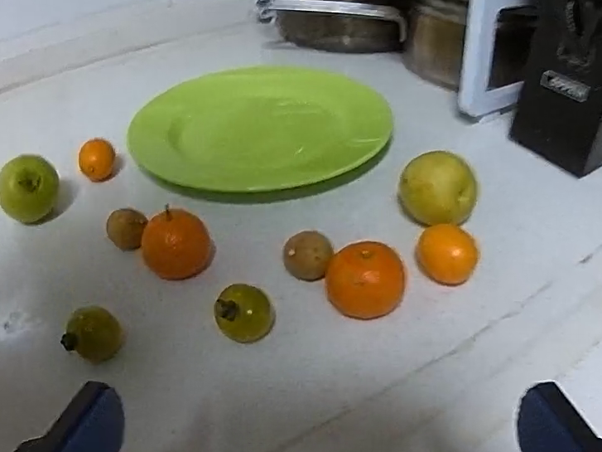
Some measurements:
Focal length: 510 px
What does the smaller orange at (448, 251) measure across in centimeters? 3.6 cm
